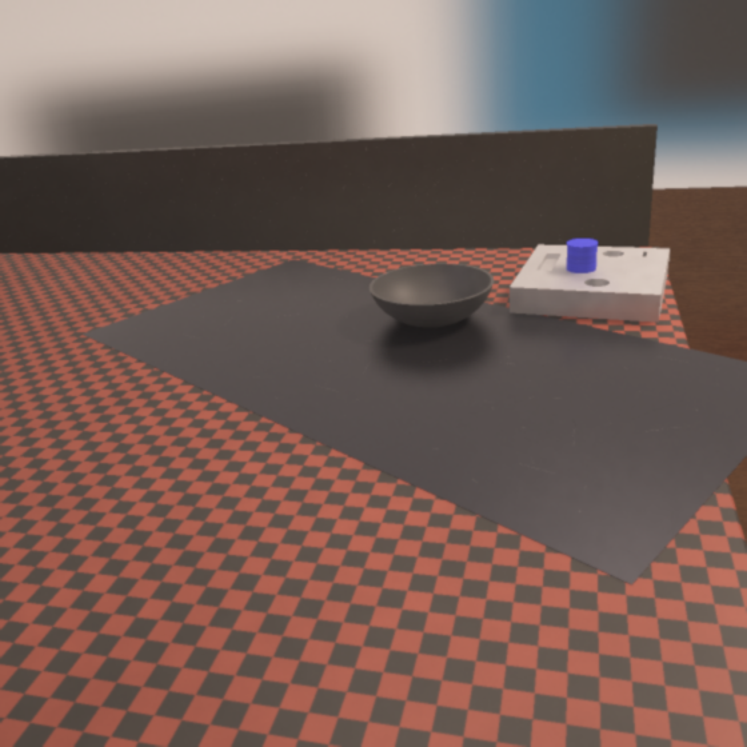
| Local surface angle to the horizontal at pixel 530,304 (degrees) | 90 |
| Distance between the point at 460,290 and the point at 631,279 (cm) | 17 |
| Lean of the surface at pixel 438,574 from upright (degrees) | 90 |
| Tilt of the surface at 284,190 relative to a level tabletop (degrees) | 90 |
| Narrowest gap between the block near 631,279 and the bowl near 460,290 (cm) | 2 |
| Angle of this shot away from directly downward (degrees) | 64 |
